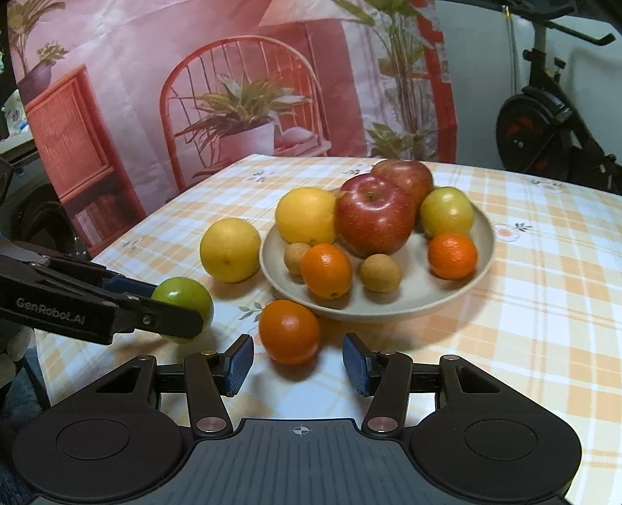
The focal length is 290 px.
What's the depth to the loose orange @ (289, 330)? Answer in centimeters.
It's about 15.9 cm away.
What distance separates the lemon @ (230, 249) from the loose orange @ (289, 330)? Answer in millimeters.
Just about 98 mm.
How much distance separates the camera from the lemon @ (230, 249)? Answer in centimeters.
Around 22.7 cm.
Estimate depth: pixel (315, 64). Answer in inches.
About 23.9 in from the camera.
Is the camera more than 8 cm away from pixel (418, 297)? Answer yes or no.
Yes
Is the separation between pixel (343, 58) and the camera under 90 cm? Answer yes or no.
Yes
